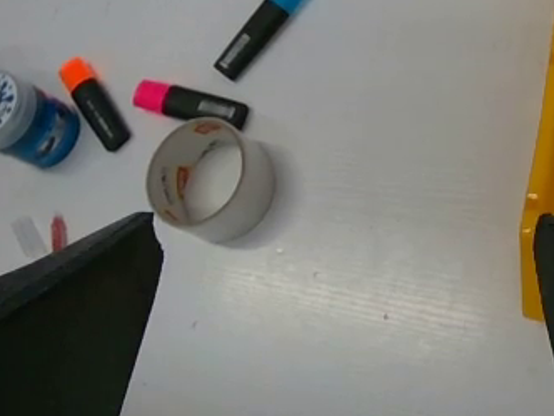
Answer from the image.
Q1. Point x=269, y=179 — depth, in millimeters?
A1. roughly 496 millimeters

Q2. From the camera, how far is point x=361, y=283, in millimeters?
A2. roughly 454 millimeters

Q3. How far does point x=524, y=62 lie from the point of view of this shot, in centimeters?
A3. roughly 43.9 centimeters

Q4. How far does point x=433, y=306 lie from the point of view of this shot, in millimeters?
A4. roughly 427 millimeters

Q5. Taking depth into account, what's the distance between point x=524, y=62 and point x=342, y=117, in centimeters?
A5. roughly 14.0 centimeters

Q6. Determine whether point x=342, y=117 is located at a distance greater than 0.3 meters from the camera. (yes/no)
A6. yes

